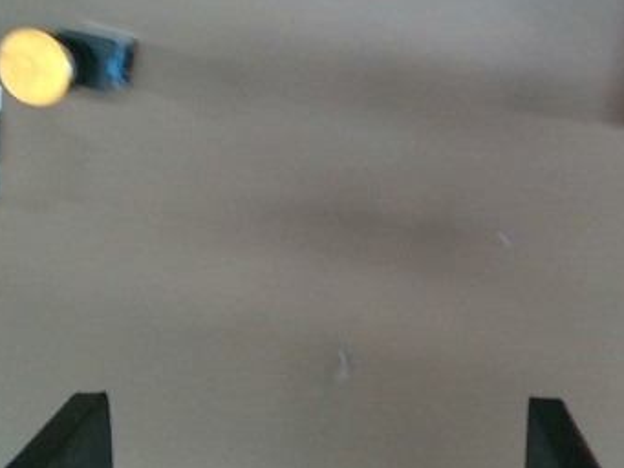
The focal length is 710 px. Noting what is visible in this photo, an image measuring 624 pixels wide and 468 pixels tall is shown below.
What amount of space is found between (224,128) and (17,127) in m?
0.14

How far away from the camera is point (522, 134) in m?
0.42

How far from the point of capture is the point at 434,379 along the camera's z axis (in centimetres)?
48.6

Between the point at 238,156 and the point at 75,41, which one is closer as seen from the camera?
the point at 75,41

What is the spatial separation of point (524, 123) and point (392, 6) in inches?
4.20

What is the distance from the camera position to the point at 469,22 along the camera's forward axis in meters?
0.40

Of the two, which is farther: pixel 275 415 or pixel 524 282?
pixel 275 415

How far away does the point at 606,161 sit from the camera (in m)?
0.42

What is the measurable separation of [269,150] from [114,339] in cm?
17.6

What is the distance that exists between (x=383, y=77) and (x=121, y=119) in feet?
0.55

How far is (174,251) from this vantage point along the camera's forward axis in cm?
48.0

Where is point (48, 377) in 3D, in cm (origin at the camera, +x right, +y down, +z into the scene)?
(-18.4, 9.9, 52.8)

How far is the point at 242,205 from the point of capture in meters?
0.46

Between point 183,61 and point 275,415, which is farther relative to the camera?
point 275,415

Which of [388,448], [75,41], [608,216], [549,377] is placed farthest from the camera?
[388,448]

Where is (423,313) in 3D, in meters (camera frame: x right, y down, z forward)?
(0.074, 0.052, 0.470)

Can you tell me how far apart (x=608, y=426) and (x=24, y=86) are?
0.42 meters

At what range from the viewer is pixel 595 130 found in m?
0.41

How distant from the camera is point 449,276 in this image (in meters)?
0.46

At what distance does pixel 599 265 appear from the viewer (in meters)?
0.44

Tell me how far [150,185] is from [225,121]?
6.7 cm

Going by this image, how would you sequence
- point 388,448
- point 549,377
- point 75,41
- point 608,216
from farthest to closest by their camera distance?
point 388,448 > point 549,377 > point 608,216 > point 75,41

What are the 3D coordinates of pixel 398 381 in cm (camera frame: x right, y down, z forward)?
(5.9, 9.9, 49.0)
